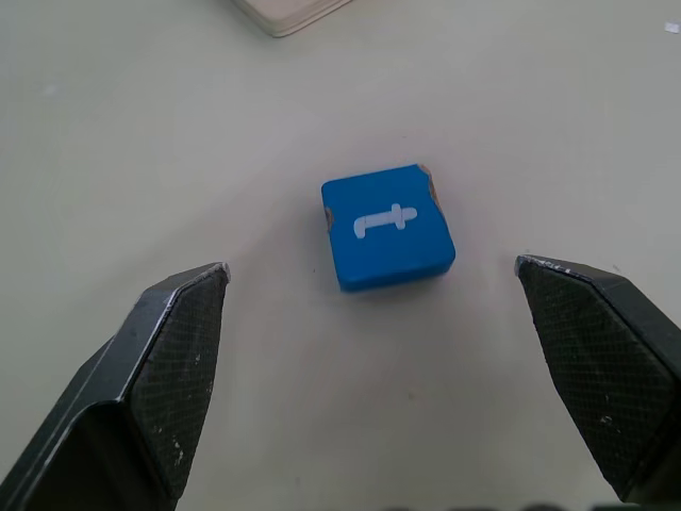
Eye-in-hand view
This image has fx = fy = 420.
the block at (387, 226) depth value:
10.6 cm
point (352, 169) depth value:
12.8 cm
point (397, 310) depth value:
10.8 cm
